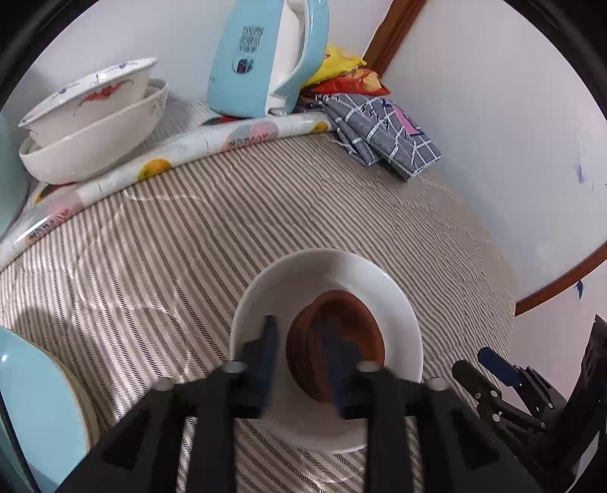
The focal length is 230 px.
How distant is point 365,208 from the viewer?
10.81 inches

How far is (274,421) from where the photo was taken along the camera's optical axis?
3.76 inches

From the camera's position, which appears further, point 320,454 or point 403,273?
point 403,273

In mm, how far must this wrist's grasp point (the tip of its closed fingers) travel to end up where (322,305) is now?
18

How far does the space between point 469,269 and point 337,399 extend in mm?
355

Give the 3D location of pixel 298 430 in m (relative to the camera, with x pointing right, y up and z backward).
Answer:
(-0.001, -0.085, -0.097)

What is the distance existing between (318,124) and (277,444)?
38.5cm

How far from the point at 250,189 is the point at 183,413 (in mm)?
211

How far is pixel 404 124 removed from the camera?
1.284ft

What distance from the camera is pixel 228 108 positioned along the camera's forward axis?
0.270 meters

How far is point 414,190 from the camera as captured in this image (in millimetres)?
350

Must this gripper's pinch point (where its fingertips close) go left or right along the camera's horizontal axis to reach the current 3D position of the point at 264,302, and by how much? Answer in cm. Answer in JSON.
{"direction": "left", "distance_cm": 2.0}

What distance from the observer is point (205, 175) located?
0.220 meters

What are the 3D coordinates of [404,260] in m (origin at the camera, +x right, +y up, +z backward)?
(0.124, 0.003, -0.256)

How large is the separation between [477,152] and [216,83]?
618mm

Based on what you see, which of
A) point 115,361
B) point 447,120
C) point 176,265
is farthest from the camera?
point 447,120

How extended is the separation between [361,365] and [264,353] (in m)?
0.037

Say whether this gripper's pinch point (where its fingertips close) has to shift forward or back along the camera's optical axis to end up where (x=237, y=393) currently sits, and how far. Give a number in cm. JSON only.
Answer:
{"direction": "back", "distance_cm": 6.2}

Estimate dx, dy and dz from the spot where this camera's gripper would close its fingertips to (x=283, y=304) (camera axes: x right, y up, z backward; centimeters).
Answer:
(-1.0, 0.9, -1.3)

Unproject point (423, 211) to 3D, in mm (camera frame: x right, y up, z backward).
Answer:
(196, 82, -326)

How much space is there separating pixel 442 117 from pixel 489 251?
37.6 centimetres

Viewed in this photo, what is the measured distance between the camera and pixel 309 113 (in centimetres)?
30.4

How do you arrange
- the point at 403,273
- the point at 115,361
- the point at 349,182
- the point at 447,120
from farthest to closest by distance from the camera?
the point at 447,120 > the point at 349,182 > the point at 403,273 > the point at 115,361

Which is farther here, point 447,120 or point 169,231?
point 447,120

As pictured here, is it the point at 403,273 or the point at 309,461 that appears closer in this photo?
the point at 309,461

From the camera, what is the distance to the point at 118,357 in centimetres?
12.0

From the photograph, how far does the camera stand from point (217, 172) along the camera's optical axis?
22.7 cm
